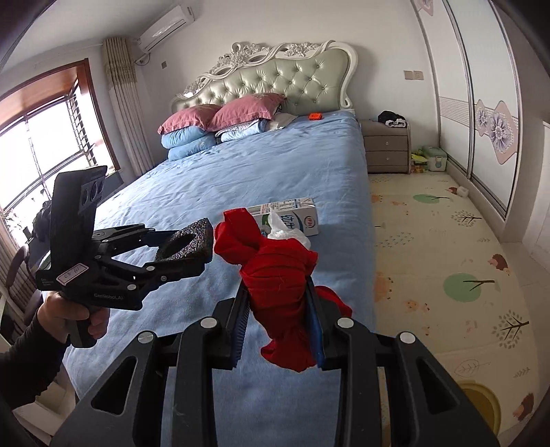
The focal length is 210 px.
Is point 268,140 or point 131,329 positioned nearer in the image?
point 131,329

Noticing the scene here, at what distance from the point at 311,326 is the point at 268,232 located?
9.82 inches

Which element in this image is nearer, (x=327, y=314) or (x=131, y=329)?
(x=327, y=314)

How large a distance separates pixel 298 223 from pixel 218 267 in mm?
139

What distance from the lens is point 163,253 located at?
0.205m

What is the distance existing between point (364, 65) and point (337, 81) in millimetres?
341

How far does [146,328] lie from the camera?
0.232m

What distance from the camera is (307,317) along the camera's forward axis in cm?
9.4

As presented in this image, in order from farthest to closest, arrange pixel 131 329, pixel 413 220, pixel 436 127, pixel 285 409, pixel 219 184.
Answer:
pixel 436 127, pixel 413 220, pixel 219 184, pixel 131 329, pixel 285 409

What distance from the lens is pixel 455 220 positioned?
90.6cm

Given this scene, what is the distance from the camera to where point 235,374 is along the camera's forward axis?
0.168 metres

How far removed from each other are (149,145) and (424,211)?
9.439 feet

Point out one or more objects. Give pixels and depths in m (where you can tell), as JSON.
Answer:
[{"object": "yellow container", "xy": [480, 399]}, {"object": "tissue", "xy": [285, 230], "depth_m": 0.290}]

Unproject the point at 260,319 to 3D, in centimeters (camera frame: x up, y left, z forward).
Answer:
(-4.3, 0.6, 9.6)

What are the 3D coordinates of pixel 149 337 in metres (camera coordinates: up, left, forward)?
(-0.040, 0.047, 0.063)

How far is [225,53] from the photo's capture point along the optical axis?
1566mm

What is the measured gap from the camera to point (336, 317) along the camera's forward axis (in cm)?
8.2

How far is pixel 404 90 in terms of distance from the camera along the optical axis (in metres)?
1.324
